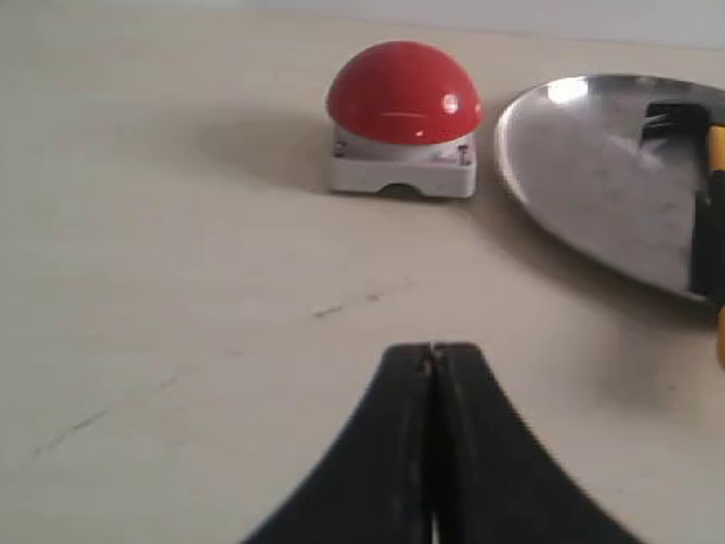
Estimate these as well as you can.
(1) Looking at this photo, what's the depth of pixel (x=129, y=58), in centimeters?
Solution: roughly 58.2 centimeters
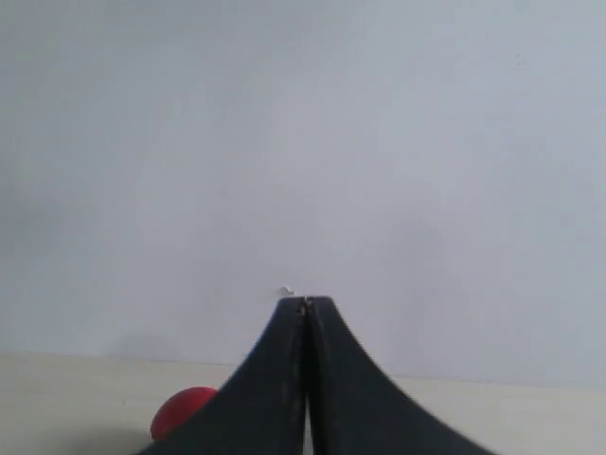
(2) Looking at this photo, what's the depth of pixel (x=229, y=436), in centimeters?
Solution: roughly 6.2 centimeters
